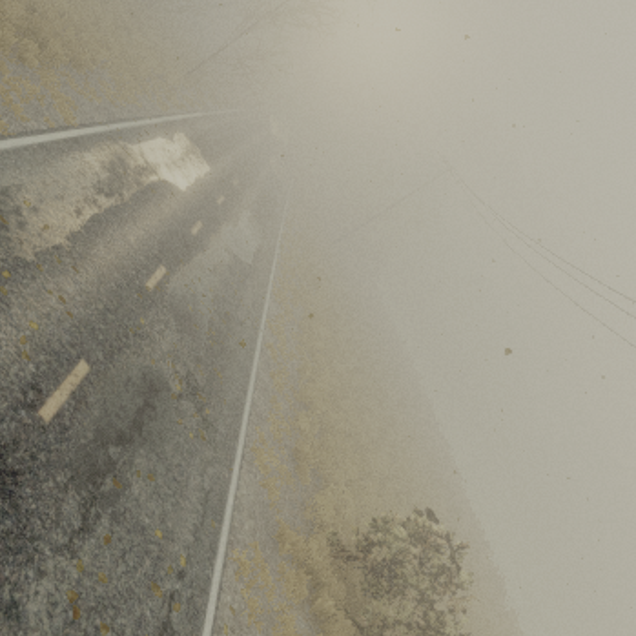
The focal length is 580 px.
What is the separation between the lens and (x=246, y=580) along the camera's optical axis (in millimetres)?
10261

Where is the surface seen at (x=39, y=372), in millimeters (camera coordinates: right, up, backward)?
(-3629, -662, -7844)

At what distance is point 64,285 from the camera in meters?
9.47

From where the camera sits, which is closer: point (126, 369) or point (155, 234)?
point (126, 369)

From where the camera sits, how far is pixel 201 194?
20.0 metres

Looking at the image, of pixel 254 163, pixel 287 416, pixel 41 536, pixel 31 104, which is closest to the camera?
pixel 41 536

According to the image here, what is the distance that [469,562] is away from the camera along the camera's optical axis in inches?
1002

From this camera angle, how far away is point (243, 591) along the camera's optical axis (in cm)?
982

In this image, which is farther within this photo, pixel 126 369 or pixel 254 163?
pixel 254 163

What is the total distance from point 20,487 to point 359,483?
1232 cm

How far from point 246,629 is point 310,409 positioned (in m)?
9.25

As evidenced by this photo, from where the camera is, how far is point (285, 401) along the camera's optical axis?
17.0 m

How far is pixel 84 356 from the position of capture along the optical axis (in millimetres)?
8924

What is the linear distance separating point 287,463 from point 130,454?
251 inches

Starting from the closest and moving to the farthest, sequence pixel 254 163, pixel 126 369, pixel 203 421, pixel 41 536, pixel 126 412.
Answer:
pixel 41 536 → pixel 126 412 → pixel 126 369 → pixel 203 421 → pixel 254 163

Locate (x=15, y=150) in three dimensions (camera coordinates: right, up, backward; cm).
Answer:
(-552, 311, -1055)

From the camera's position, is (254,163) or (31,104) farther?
(254,163)

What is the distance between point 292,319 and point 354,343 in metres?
8.94

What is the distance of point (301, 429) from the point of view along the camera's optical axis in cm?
1649

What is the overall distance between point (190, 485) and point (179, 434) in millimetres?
912

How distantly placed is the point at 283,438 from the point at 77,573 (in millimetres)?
8696
